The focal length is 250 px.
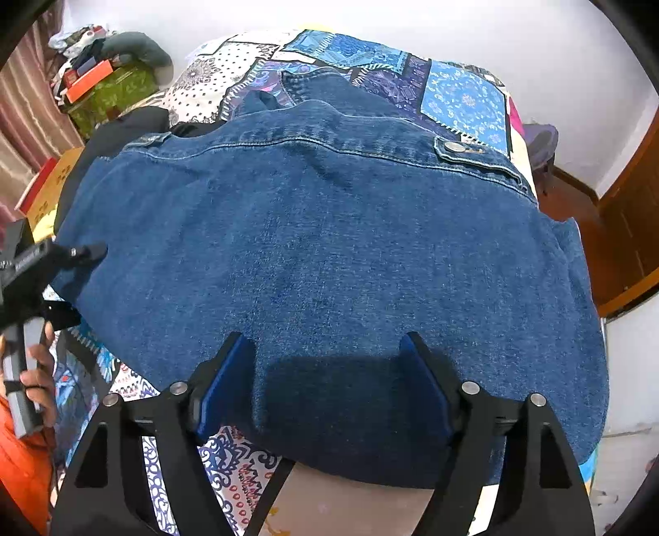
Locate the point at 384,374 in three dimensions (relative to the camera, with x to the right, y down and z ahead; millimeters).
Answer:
(29, 46, 109)

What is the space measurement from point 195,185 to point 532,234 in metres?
0.249

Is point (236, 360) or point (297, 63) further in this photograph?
point (297, 63)

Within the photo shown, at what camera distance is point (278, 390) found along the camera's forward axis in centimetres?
11.2

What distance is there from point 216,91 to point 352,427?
0.486 metres

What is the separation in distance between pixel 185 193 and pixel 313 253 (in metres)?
0.119

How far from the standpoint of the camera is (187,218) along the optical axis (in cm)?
16.2

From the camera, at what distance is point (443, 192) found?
14.5 centimetres

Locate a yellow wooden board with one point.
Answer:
(54, 186)

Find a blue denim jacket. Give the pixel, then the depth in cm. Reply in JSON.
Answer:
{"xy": [329, 256], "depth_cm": 13.7}

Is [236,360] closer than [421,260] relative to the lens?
Yes

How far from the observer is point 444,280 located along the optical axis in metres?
0.124

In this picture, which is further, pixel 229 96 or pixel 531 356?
pixel 229 96

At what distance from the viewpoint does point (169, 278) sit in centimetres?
14.8

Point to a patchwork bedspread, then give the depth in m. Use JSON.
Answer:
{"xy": [466, 99], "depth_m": 0.357}

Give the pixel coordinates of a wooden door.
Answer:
(634, 214)

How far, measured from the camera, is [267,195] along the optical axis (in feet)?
0.511

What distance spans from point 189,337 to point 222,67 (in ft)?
1.612

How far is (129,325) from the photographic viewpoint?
138 millimetres

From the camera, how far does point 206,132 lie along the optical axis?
0.298 metres

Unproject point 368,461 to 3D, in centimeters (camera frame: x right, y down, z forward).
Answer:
(2.2, 8.9, 9.6)
